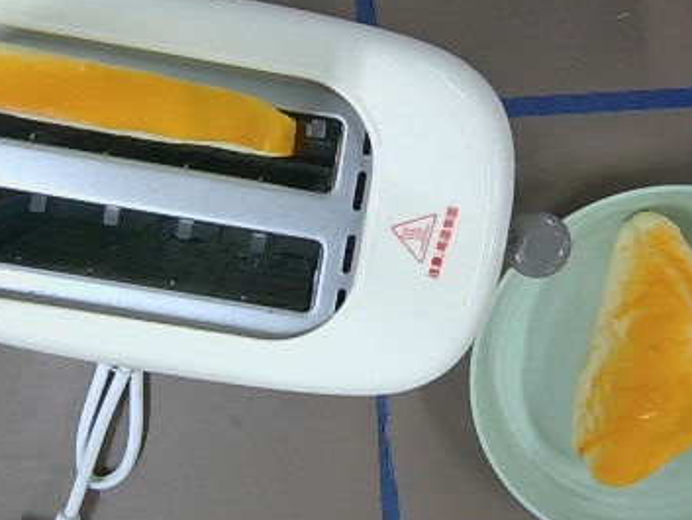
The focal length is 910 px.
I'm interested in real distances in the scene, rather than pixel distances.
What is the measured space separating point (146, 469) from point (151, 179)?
0.254 m

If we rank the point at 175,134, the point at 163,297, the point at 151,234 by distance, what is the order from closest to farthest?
the point at 175,134
the point at 163,297
the point at 151,234

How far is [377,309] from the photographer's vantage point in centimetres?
30.9

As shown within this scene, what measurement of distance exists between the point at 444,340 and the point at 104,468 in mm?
272

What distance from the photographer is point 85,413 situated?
0.497m

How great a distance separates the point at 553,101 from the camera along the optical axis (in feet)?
1.489

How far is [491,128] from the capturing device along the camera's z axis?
0.980 ft

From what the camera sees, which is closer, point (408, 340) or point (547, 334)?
point (408, 340)

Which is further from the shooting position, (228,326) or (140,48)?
(228,326)

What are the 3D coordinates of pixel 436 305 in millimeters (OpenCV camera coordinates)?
(30, 15, 308)

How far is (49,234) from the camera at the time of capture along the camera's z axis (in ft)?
1.162

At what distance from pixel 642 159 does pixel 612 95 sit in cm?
3.7

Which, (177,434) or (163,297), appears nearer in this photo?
(163,297)

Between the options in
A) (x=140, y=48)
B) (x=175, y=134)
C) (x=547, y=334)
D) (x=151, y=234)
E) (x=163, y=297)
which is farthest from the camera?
(x=547, y=334)

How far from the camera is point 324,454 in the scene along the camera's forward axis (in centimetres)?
50.6

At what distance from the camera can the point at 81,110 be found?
22.5 cm

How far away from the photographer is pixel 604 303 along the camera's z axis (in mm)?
454

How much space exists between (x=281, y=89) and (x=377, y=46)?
0.114 ft

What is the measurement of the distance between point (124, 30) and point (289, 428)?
0.270 m

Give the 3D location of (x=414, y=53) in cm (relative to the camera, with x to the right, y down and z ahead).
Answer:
(2.3, -6.8, 29.6)

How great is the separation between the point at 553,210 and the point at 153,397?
0.235 metres

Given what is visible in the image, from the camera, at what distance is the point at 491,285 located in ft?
1.023

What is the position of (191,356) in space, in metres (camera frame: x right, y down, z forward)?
(-0.053, 0.033, 0.314)
